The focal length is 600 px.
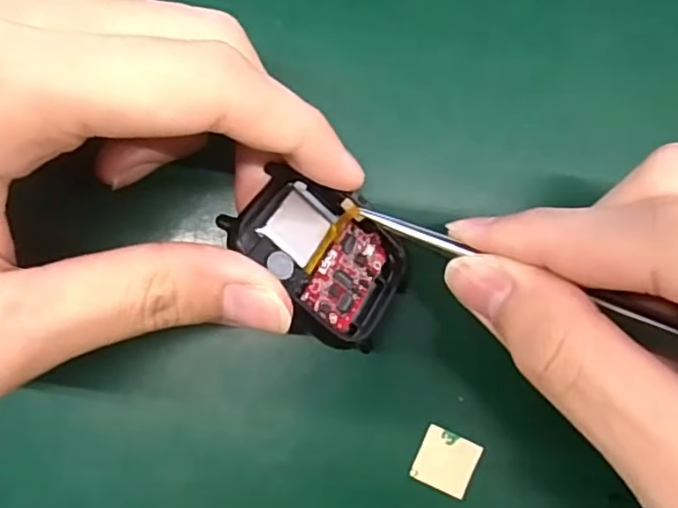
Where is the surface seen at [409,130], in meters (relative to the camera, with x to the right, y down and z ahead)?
(0.020, -0.035, 0.173)

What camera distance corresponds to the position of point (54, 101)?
0.106m

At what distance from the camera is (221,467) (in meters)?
0.164

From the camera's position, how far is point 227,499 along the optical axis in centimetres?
16.3

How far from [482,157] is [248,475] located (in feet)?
0.361

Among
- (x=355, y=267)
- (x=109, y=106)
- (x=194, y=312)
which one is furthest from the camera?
(x=355, y=267)

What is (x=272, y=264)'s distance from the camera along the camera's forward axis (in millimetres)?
143

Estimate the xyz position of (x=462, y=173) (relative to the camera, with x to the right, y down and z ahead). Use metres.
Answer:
(0.035, -0.023, 0.171)

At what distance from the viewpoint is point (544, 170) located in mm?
171

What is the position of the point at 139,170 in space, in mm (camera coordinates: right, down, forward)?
(-53, -22, 158)

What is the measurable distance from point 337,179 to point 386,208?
2.5 centimetres

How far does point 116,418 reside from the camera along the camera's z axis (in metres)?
0.164

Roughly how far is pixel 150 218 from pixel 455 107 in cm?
9.7

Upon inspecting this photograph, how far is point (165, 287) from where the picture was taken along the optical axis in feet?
0.425

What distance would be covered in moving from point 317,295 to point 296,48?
2.92 inches

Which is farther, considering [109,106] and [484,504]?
[484,504]

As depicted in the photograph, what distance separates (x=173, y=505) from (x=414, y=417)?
7.0 cm

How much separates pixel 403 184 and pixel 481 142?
0.99 inches

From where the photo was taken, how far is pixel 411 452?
0.542 feet

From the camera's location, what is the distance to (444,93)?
17.2 cm

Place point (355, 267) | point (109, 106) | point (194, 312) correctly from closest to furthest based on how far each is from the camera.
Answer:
1. point (109, 106)
2. point (194, 312)
3. point (355, 267)

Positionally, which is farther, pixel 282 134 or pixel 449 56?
pixel 449 56

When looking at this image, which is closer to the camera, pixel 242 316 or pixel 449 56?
pixel 242 316
